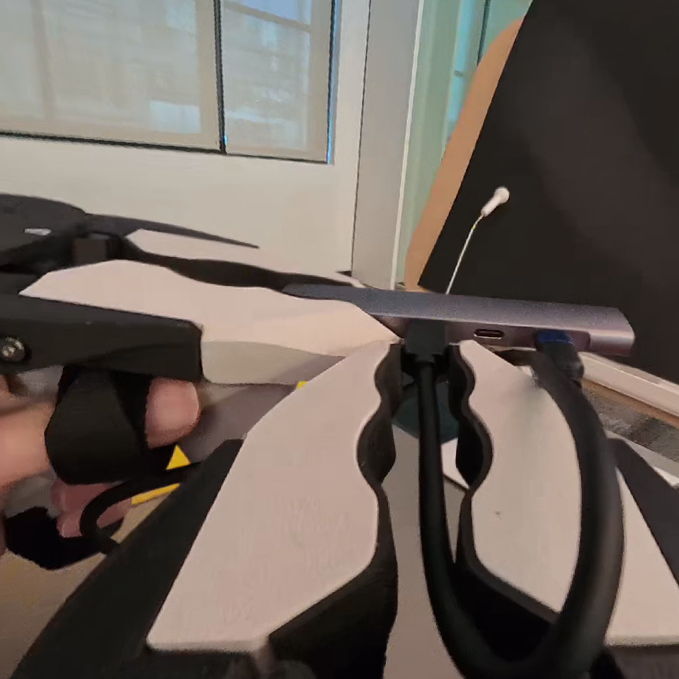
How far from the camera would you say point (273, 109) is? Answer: About 3315 mm.
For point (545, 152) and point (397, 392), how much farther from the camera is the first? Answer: 232 mm, approximately.
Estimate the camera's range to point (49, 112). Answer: 2714 mm.
